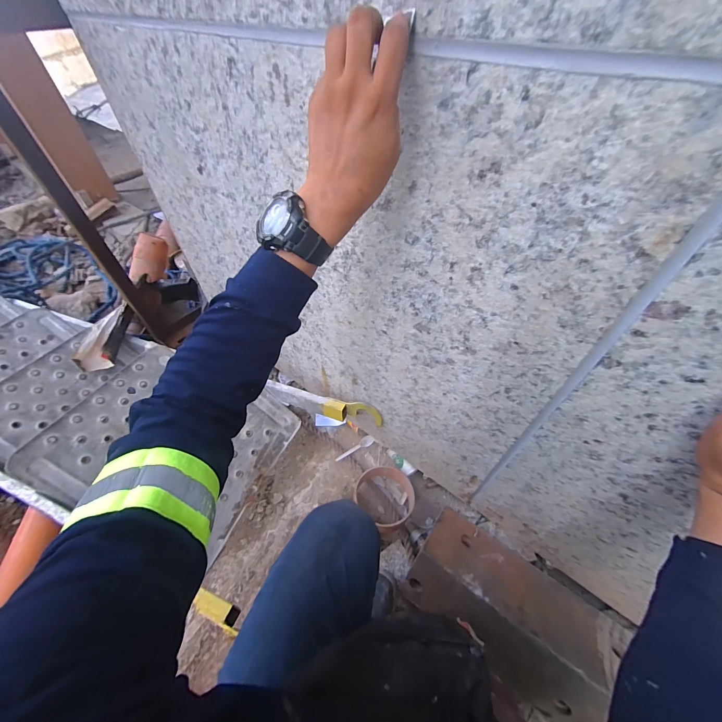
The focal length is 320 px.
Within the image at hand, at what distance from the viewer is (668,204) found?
9.44 inches

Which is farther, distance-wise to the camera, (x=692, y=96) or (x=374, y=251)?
(x=374, y=251)

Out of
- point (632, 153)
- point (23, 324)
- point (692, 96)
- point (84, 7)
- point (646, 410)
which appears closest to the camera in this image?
point (692, 96)

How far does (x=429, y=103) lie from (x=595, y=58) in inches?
5.14

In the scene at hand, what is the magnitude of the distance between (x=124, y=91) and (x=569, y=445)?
3.307ft

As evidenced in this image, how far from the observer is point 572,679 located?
54.3cm

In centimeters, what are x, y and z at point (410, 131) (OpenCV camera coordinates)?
(5.1, -23.6, 32.5)

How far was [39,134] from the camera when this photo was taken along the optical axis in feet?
5.027

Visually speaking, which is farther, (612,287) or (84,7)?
(84,7)

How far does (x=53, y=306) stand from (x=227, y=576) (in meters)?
1.330

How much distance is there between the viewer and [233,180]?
568mm

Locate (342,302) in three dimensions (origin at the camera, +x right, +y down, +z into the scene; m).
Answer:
(-0.035, -0.110, 0.596)

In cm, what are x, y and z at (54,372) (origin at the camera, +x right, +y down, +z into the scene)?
(-87.6, 3.4, 90.5)

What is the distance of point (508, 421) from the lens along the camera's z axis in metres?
0.506

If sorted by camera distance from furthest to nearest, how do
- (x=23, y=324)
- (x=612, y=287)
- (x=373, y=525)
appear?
(x=23, y=324)
(x=373, y=525)
(x=612, y=287)

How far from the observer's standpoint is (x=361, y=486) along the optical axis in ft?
3.027

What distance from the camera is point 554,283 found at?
1.082 feet

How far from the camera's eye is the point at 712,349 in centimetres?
28.0

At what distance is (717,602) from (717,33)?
43.1 centimetres

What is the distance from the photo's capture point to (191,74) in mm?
471

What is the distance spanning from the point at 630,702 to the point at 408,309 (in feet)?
1.560

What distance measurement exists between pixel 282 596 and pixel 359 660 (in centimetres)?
12.3

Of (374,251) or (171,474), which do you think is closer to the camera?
(171,474)
